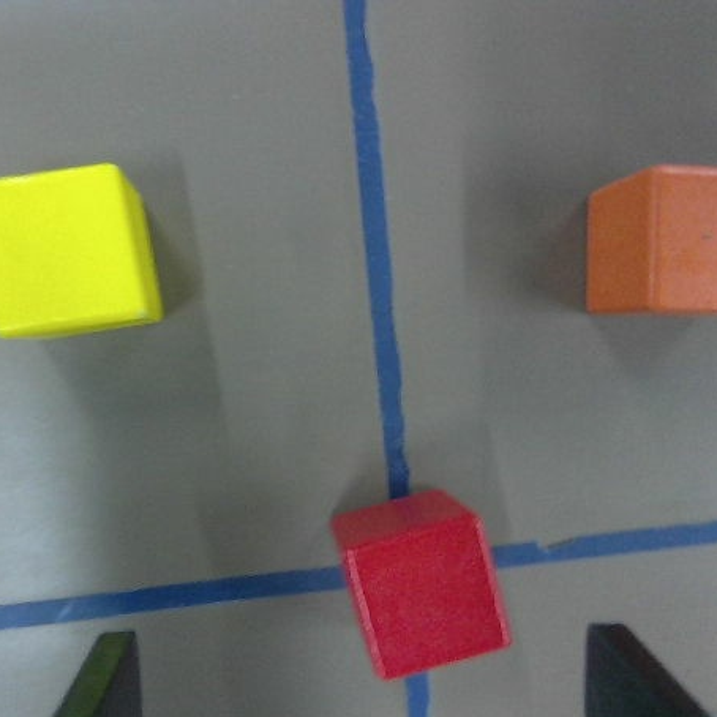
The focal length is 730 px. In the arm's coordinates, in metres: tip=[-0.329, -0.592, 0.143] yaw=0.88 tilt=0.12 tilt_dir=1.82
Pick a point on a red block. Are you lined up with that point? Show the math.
Red block: at (416, 556)
Spot straight below the gripper: (310, 521)
Error right in the picture ≈ 0.032 m
Error up in the picture ≈ -0.004 m
Picture right, in the arm's axes = (cos(yaw), sin(yaw)) = (cos(0.88), sin(0.88)) = (0.637, 0.771)
Picture up, in the arm's axes = (-sin(yaw), cos(yaw)) = (-0.771, 0.637)
Move = error right * picture right + error up * picture up = 0.032 * (0.637, 0.771) + (-0.004) * (-0.771, 0.637) = (0.023, 0.022) m
Target = tip + move = (-0.329, -0.592) + (0.023, 0.022) = (-0.306, -0.570) m
Length of the move = sqrt(0.023^2 + 0.022^2) = 0.032 m
Lined up (within 0.02 m)? 0.032 >= 0.02, so no
